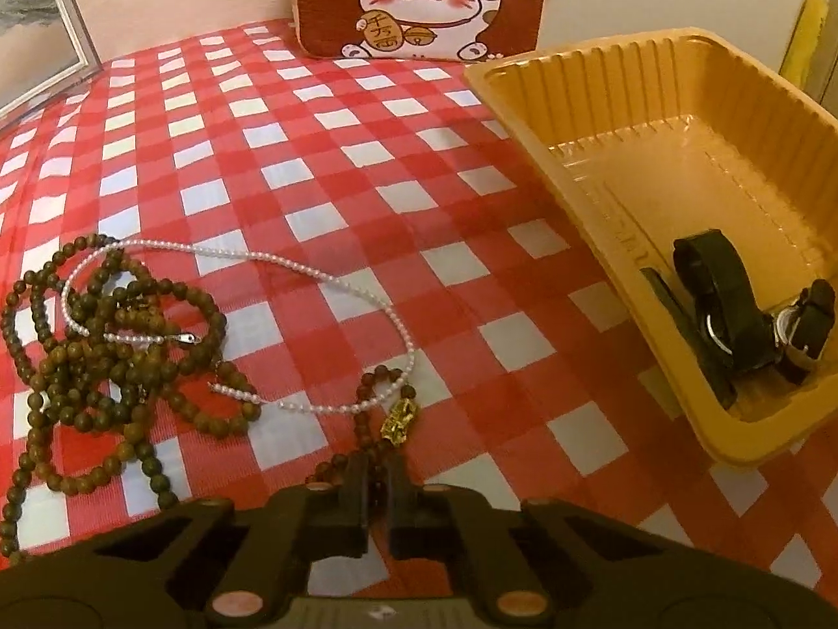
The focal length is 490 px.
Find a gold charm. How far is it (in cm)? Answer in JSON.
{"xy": [402, 415], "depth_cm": 18.1}
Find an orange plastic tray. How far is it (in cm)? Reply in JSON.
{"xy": [658, 138], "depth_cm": 27.6}
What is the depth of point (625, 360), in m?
0.20
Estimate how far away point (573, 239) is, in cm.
25.4
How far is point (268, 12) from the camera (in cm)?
48.6
